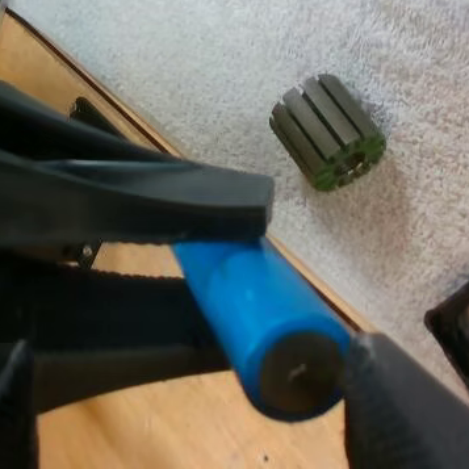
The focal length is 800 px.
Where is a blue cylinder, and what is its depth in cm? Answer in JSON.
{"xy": [284, 340], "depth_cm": 11.8}
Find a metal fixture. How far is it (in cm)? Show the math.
Position in the image: (327, 133)
Opposite edges: (296, 89), (359, 176)
Apparent size = √((359 - 296)² + (176 - 89)²) = 107 px
Real size ≈ 5.2 cm
Distance = focal length × real size / apparent size = 800 × 5.2 / 107 = 38.9 cm
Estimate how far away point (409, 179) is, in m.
0.371
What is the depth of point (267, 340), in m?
0.118
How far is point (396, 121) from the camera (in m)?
0.378
